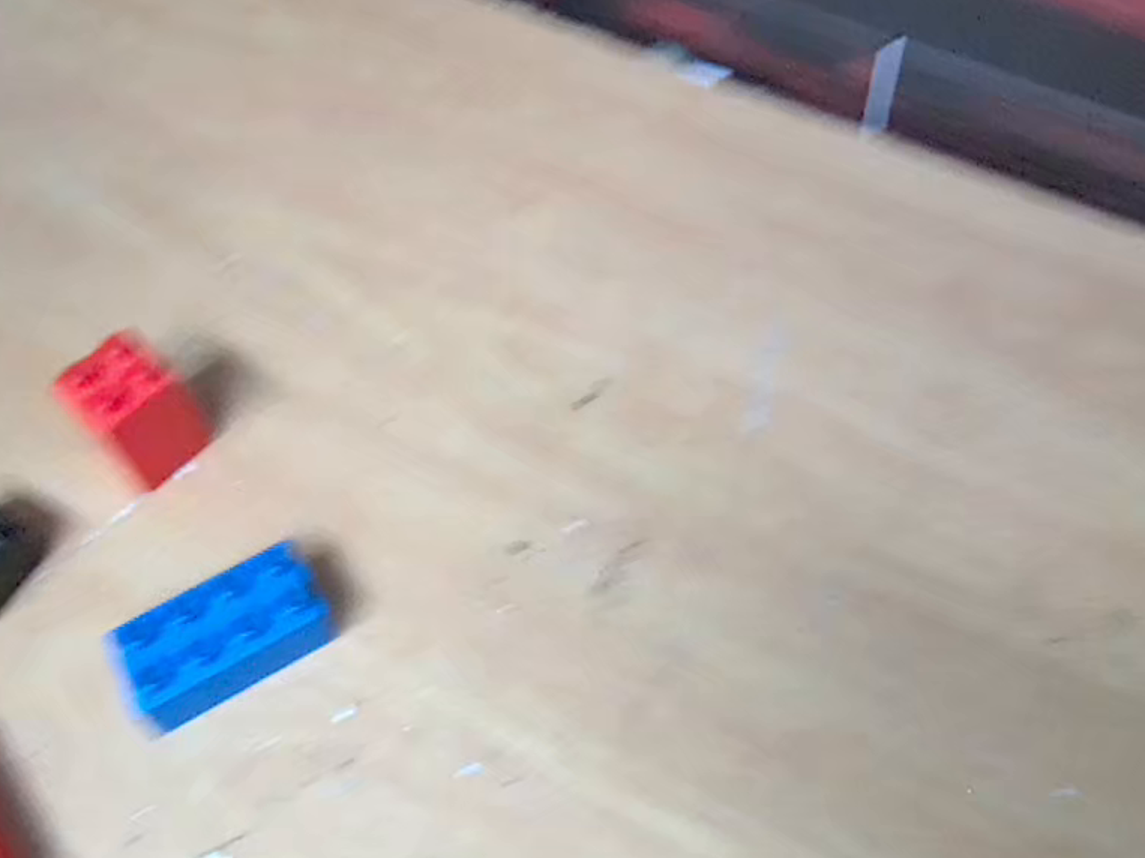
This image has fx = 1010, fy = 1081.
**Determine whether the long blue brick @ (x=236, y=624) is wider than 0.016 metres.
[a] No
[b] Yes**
b

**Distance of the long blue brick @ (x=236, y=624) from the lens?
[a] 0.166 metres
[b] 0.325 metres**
b

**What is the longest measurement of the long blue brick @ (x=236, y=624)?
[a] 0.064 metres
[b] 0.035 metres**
a

